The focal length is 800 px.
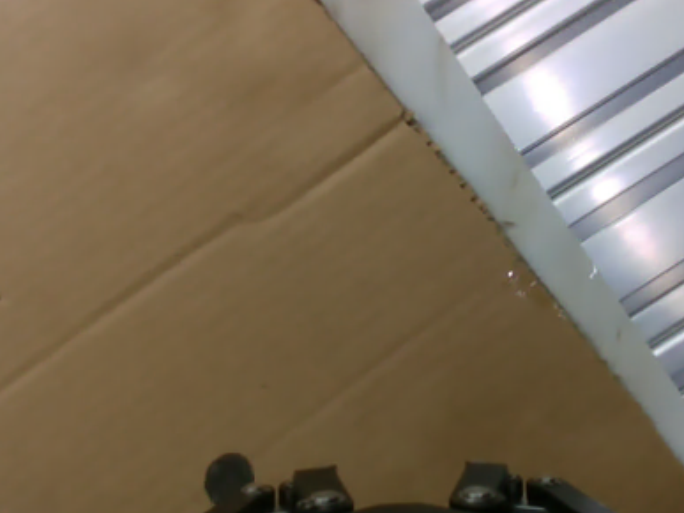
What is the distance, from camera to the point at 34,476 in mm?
348

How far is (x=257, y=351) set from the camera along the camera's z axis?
1.135 feet

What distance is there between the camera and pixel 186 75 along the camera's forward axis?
1.166 ft

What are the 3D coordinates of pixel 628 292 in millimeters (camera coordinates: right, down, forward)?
(127, 16, 346)

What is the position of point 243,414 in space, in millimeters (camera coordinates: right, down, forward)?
(-42, 67, 344)

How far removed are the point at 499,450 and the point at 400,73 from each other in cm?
17.1

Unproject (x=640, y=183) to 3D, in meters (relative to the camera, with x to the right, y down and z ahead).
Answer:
(0.135, -0.033, 0.351)

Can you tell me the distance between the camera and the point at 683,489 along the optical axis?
1.086 ft

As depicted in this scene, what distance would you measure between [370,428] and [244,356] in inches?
2.43

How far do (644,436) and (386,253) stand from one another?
13.6cm

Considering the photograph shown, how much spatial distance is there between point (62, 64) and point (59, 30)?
15 millimetres

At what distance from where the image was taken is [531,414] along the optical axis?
0.34m

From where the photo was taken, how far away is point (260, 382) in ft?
1.13

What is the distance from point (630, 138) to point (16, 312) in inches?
10.94

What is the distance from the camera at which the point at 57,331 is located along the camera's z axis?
1.154ft

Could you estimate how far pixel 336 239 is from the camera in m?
0.35

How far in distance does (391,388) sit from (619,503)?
108 mm

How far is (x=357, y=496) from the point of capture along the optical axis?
1.109ft
